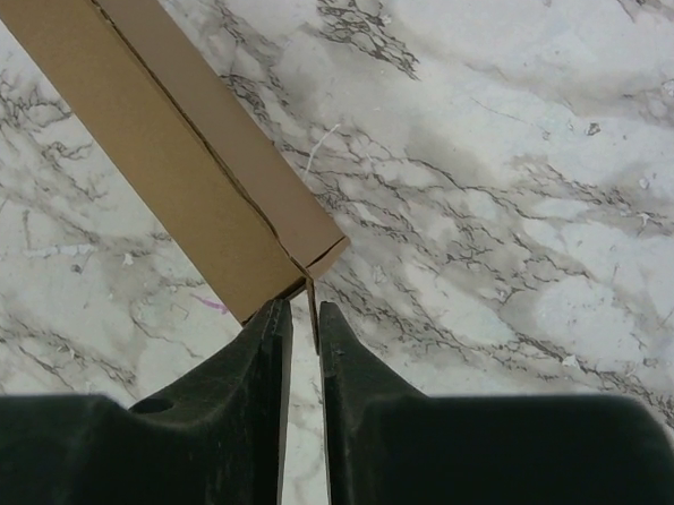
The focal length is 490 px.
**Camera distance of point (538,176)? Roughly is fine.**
Roughly 11 inches.

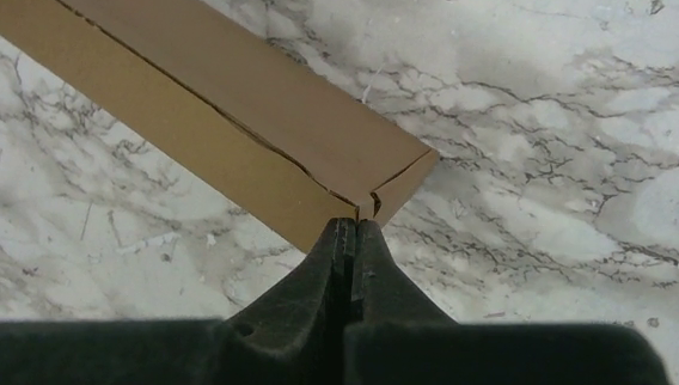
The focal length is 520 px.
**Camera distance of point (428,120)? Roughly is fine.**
Roughly 11 inches.

